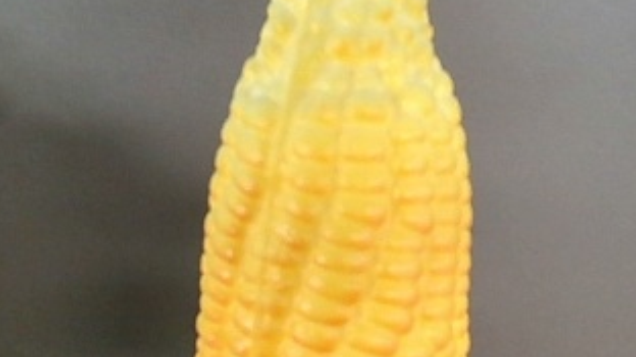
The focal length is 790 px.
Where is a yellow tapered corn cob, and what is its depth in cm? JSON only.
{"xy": [337, 243], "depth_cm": 10.9}
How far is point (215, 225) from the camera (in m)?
0.119
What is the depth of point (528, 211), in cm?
39.3
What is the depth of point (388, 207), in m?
0.108
